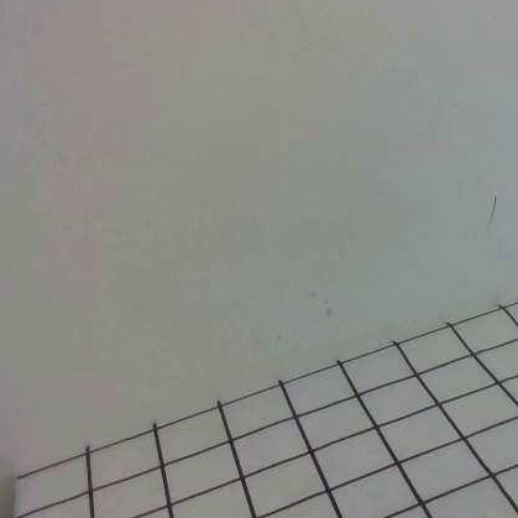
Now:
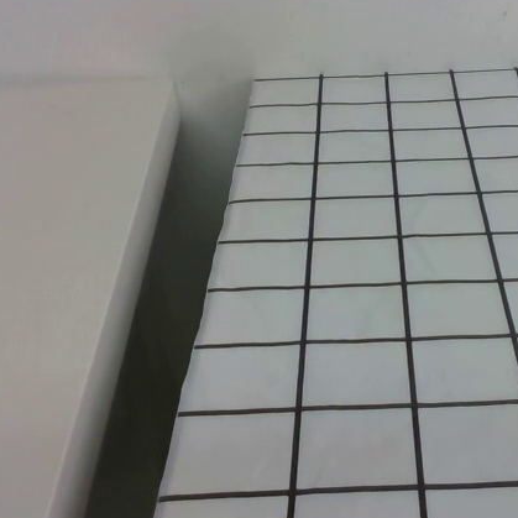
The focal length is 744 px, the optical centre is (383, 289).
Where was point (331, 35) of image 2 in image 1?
[88, 413]
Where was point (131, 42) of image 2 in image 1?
out of view
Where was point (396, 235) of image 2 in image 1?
out of view
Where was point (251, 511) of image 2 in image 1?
out of view
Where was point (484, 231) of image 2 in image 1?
out of view
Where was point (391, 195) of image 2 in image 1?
out of view
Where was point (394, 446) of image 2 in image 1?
out of view
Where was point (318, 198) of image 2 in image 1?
out of view
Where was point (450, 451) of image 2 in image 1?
out of view
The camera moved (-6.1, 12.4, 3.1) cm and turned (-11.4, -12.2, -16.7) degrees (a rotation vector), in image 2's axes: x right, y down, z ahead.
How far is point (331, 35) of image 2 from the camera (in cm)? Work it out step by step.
In image 1: (88, 413)
Lens distortion: small
With the camera's turn undone = (88, 413) rotated by (11.4, 12.2, 16.7) degrees = (258, 200)
Disparity in y = 200 − 35 = 165 px
Pixels from centre = 200 − 289 = -89 px
Depth = (focal length × move down − pixels from centre × move ahead) ÷ disparity = (744 × 12.4 − (-89) × 3.1) ÷ 165 = (9225.6 − (-275.9)) ÷ 165 = 9501.5 ÷ 165 = 57.6 cm
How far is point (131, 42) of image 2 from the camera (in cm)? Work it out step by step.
In image 1: out of view, so can't triangulate
Estimated depth ≈ 57.5 cm
